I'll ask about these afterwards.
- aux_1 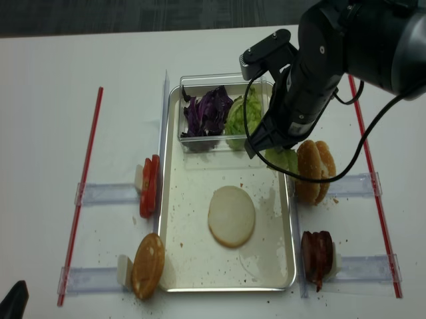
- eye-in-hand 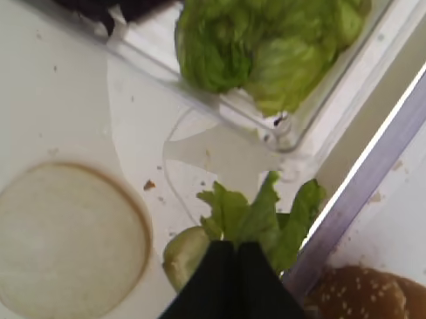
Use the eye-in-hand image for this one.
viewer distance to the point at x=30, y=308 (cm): 25
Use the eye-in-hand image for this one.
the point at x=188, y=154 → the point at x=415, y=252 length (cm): 15
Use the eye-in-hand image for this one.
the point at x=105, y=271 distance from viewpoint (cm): 25
